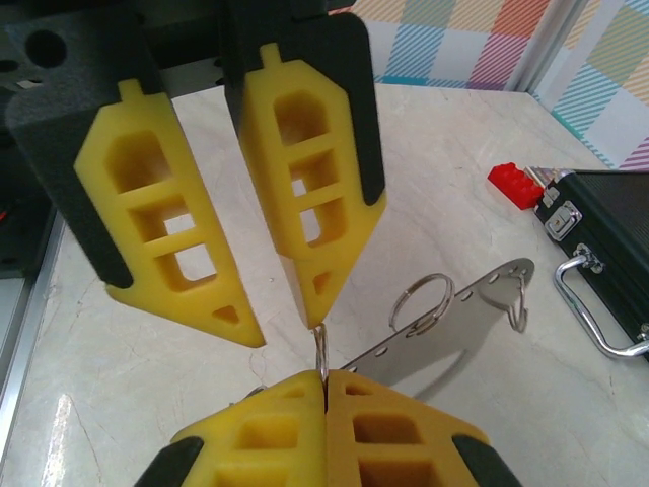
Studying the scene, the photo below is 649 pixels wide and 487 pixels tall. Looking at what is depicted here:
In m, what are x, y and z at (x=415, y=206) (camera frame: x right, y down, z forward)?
(0.108, -0.044, 0.451)

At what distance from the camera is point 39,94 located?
67 mm

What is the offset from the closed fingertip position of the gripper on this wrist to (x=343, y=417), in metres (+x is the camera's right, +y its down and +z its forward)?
(0.003, -0.005, -0.023)

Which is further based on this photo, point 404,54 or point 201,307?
point 404,54

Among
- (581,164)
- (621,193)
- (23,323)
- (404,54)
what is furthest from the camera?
(404,54)

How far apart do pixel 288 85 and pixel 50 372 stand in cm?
28.5

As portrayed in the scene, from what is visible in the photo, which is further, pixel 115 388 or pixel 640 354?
pixel 640 354

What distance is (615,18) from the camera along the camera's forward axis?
0.612m

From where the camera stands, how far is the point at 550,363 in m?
0.339

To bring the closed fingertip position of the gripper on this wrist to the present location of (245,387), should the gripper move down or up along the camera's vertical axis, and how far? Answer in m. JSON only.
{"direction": "down", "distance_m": 0.066}

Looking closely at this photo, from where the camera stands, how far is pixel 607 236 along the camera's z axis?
0.381 metres

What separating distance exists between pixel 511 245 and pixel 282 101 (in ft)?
1.365

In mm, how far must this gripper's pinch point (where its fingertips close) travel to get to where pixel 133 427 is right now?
218

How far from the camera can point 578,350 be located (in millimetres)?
354

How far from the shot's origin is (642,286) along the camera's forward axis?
35.2cm

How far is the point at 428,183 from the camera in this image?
0.486m

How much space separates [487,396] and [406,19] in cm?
58.4

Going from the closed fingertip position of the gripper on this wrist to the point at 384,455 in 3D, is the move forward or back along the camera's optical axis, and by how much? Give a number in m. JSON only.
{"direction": "back", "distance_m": 0.034}

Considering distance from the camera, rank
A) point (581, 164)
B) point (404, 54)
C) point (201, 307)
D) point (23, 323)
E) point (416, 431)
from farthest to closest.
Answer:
point (404, 54), point (581, 164), point (23, 323), point (201, 307), point (416, 431)

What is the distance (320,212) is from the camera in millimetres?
96

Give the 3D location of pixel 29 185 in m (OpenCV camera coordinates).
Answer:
(-0.249, -0.051, 0.340)

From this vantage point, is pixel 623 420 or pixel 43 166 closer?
pixel 43 166

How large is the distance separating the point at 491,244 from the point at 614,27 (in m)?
0.468

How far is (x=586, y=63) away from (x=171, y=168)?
80.2 centimetres

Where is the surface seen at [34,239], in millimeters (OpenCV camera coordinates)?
(-238, -4, 330)

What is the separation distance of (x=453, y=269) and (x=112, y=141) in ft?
1.209

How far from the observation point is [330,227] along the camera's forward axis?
9.7cm
